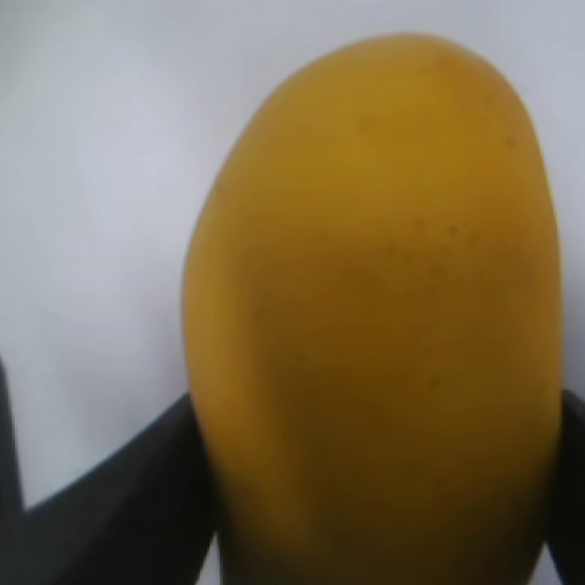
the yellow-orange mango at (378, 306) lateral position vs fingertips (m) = left: 0.001
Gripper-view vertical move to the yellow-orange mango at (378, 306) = up
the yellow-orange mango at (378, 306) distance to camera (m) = 0.083
